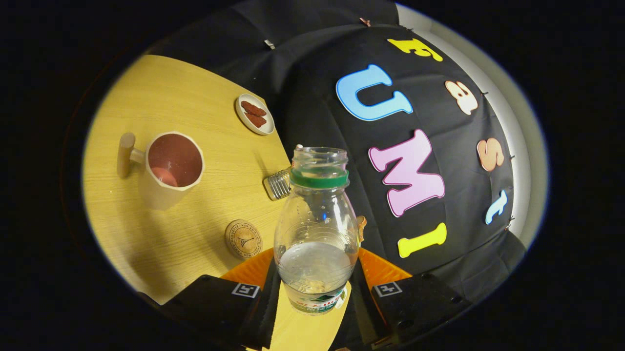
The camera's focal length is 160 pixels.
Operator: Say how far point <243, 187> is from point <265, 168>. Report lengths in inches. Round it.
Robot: Around 6in.
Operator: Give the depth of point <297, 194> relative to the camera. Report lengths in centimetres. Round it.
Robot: Around 10cm.
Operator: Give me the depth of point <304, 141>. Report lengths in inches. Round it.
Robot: Around 26in.
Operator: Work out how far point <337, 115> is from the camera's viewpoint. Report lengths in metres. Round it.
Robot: Around 0.61m.
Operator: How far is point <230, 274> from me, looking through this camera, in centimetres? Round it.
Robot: Around 8cm.
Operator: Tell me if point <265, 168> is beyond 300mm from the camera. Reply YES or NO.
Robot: YES.
